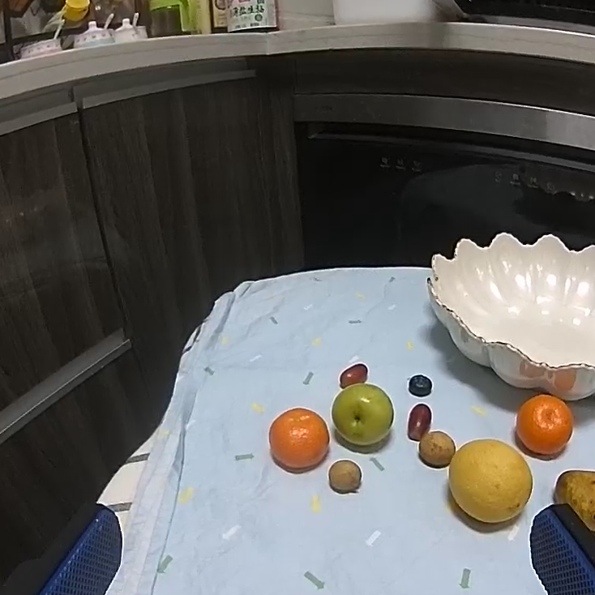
how wide is the green apple, more than 0.02 m? Return a boolean.
true
Estimate the camera's range to the green apple. Reply in plain English.
About 0.371 m.
From where the camera stands, is the white scalloped bowl or the black oven at column 401, row 178 closer? Reply in plain English.
The white scalloped bowl is the nearer one.
